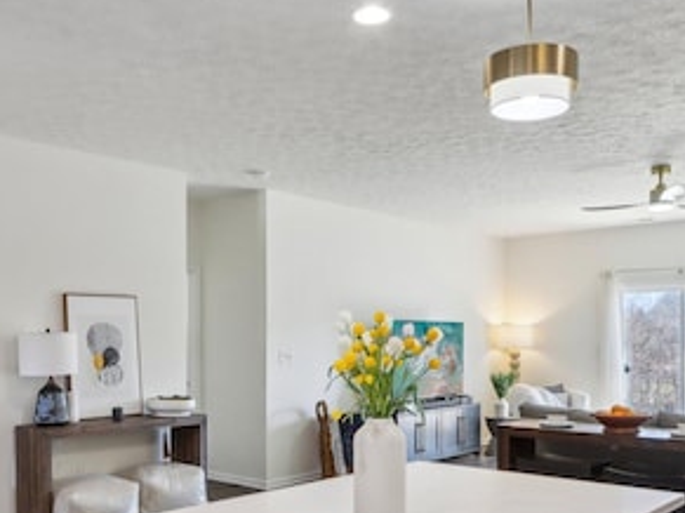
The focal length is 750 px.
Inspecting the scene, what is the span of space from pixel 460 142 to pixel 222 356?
3.13 m

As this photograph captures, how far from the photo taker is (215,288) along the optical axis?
7.23 m

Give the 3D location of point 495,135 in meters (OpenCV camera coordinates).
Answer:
(1.01, -0.79, 5.22)

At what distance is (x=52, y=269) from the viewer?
16.8ft

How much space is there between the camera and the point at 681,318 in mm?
9047

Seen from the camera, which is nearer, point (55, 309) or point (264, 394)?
point (55, 309)

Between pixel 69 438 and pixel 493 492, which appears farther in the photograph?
pixel 69 438

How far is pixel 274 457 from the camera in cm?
664

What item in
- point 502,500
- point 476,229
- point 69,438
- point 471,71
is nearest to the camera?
point 502,500

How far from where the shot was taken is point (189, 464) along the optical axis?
529 centimetres

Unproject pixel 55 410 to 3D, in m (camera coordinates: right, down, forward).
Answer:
(-1.89, 1.01, 4.74)

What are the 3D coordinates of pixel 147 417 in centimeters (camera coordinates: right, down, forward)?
(-140, 116, 519)

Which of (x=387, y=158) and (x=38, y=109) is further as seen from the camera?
(x=387, y=158)

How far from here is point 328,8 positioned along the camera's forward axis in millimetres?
3207

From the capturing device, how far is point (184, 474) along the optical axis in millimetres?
4941

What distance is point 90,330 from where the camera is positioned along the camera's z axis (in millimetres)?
5236

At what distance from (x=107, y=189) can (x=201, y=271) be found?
199 centimetres

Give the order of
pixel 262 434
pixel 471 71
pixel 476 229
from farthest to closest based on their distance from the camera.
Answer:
pixel 476 229 → pixel 262 434 → pixel 471 71

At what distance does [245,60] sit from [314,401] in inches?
163

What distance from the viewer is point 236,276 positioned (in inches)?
276

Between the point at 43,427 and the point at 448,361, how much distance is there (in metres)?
5.03

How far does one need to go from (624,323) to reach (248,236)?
16.6 ft

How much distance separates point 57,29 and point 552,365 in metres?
7.94
